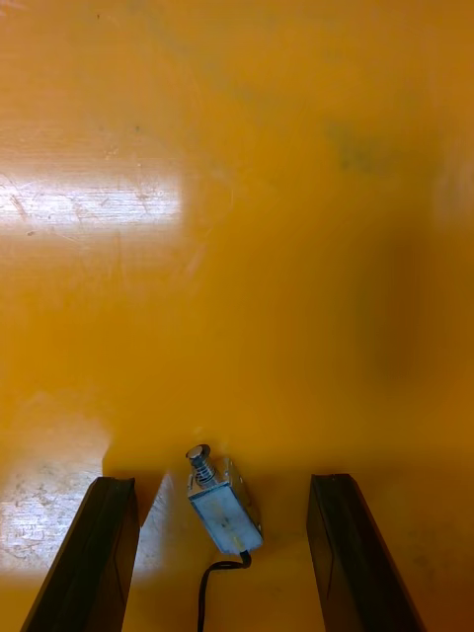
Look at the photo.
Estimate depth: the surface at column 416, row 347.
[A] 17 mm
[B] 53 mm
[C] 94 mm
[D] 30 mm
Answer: [C]
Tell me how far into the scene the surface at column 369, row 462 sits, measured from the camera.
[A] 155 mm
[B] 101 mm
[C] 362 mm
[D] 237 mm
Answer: [B]
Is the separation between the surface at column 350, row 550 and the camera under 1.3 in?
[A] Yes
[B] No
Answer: [B]
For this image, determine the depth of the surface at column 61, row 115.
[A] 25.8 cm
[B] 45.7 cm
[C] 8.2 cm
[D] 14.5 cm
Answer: [C]
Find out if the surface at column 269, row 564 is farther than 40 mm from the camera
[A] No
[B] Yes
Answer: [B]
